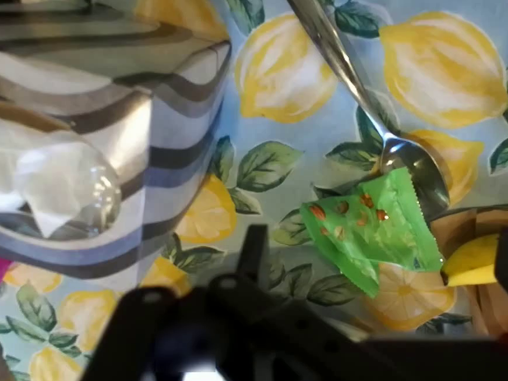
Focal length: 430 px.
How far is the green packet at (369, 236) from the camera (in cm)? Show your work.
True size ≈ 7.5 cm
Opposite edges: (324, 255), (423, 216)
Apparent size = √((423 - 324)² + (255 - 216)²) = 106 px
Distance = focal length × true size / apparent size = 430 × 7.5 / 106 = 30.4 cm
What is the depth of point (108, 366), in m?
0.085
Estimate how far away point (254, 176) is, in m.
0.329
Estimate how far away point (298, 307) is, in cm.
9.8
